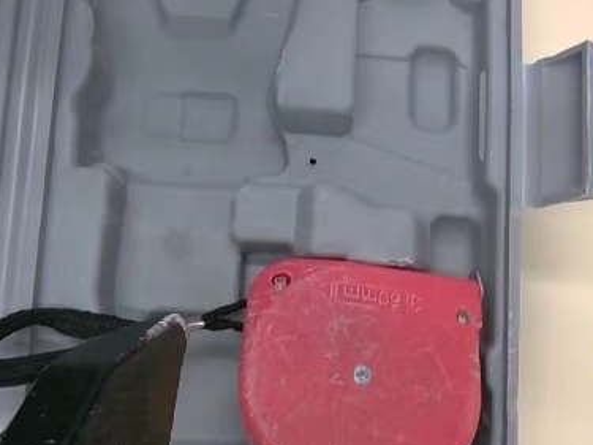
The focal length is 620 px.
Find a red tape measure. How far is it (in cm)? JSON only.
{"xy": [369, 403], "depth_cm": 14.5}
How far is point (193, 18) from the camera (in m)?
0.165
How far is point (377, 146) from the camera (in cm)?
16.5
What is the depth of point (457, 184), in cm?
16.5
